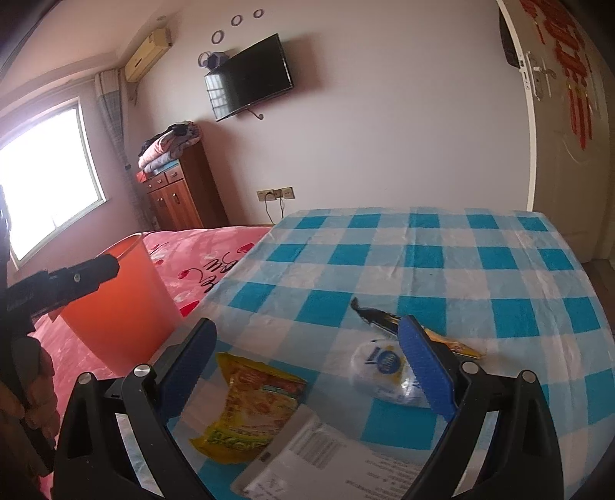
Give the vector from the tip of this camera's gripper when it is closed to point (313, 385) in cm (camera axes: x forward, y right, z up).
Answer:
(6.6, 0.2, -8.4)

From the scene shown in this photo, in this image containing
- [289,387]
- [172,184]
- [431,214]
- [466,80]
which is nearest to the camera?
[289,387]

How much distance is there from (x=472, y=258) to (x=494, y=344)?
0.474ft

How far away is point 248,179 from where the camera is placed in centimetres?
183.7

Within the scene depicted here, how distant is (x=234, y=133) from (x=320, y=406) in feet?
6.270

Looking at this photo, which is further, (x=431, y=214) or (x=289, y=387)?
(x=431, y=214)

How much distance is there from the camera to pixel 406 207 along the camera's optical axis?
44.4 cm

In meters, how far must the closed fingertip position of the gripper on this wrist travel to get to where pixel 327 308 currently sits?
0.150

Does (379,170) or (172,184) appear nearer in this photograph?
(379,170)

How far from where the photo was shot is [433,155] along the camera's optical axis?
1.143 meters

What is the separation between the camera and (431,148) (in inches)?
44.24

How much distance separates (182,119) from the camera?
1.748 m

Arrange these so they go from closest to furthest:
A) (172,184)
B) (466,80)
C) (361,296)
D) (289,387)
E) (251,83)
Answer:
(289,387), (361,296), (466,80), (251,83), (172,184)

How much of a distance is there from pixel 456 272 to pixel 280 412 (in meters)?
0.258

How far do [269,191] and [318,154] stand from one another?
0.541 meters

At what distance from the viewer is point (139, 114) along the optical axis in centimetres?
192.2

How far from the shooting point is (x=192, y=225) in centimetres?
201.6

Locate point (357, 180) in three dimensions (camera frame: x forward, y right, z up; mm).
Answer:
(1452, 308, 478)

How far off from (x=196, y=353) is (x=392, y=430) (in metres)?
0.156

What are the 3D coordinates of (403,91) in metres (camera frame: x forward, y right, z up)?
(1.003, 0.518, 0.899)

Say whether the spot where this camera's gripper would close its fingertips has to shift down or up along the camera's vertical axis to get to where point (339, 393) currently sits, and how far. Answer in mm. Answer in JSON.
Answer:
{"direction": "down", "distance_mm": 85}

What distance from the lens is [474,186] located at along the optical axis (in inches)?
43.60

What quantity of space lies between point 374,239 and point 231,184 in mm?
1848

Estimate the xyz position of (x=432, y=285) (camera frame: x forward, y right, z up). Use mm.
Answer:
(259, 149, -37)

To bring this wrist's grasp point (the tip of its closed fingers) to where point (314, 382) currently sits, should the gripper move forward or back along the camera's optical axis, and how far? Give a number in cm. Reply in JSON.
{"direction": "forward", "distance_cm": 6.7}

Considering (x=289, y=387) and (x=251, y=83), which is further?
(x=251, y=83)

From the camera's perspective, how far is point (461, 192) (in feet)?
3.848
